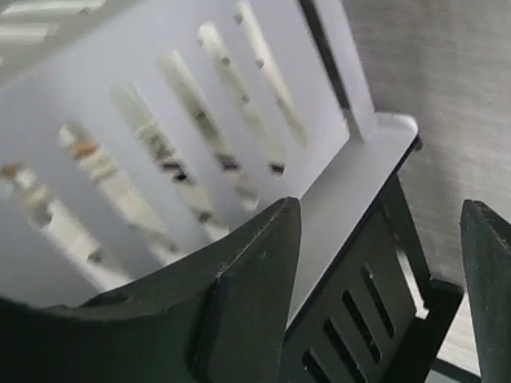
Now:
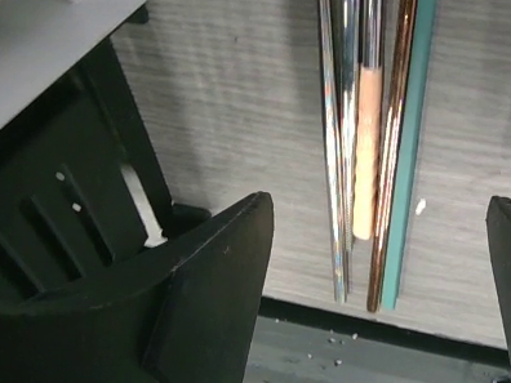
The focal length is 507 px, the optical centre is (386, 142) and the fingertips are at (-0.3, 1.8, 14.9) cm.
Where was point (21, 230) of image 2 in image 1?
[342, 313]
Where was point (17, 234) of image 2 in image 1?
[340, 316]
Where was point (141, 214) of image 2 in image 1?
[410, 290]
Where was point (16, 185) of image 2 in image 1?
[341, 282]
